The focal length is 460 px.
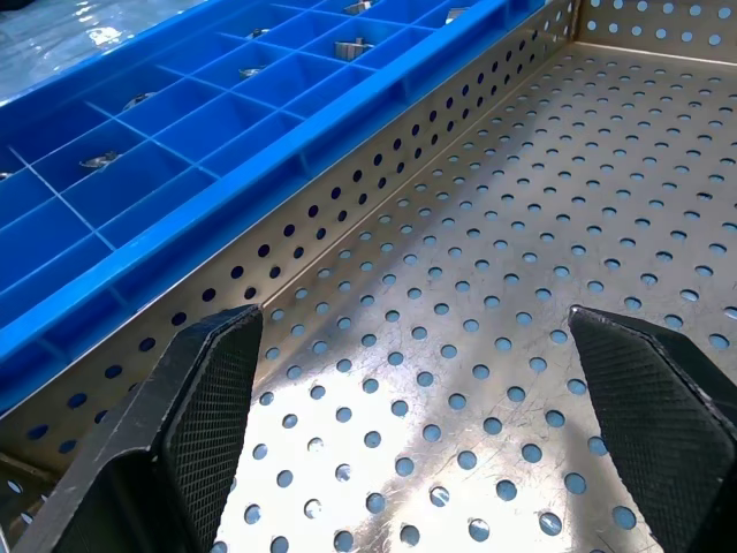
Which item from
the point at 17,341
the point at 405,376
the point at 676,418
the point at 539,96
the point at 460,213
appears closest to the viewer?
the point at 676,418

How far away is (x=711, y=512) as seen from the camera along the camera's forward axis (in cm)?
6.0

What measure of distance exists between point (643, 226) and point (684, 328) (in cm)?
5.8

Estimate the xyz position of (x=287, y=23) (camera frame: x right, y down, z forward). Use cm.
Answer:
(-5.8, -19.8, 34.4)

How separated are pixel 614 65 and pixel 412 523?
1.031 ft

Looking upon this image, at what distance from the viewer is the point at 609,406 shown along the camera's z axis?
0.280ft

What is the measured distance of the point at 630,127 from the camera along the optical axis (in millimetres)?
251

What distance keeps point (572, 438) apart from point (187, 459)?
128mm

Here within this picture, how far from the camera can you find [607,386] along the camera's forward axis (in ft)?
0.281

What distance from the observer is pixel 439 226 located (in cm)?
22.3

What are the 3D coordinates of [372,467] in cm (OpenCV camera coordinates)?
(0.3, 6.3, 15.2)

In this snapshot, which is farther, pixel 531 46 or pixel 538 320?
pixel 531 46

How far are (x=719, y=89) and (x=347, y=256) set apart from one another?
0.787 ft

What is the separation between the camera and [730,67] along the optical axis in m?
0.272

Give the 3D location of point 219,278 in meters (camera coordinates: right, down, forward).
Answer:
(-0.058, -0.001, 0.185)

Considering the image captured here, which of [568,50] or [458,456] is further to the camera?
[568,50]

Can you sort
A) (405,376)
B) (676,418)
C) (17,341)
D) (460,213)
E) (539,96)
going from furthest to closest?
1. (539,96)
2. (460,213)
3. (405,376)
4. (17,341)
5. (676,418)

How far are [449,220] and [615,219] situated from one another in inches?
2.98

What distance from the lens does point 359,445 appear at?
0.518 feet

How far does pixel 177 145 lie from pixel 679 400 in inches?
10.73

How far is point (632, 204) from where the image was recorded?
8.36 inches

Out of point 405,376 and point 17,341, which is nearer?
point 17,341

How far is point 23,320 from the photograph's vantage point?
0.146 meters
